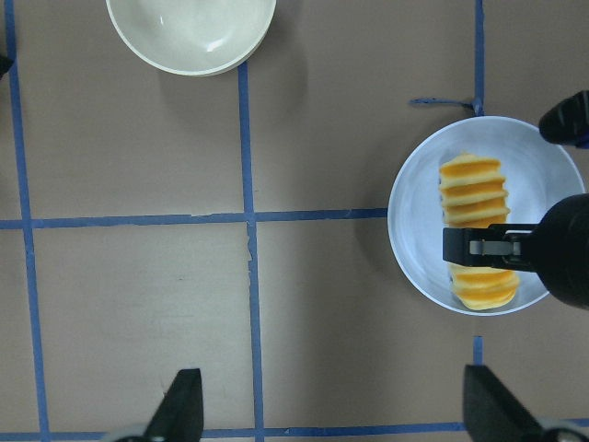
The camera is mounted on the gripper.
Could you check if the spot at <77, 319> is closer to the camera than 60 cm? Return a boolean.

True

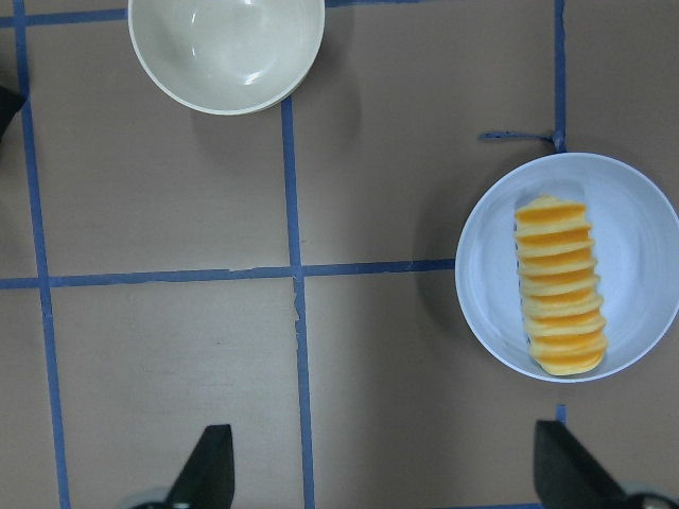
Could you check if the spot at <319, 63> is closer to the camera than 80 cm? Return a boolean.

True

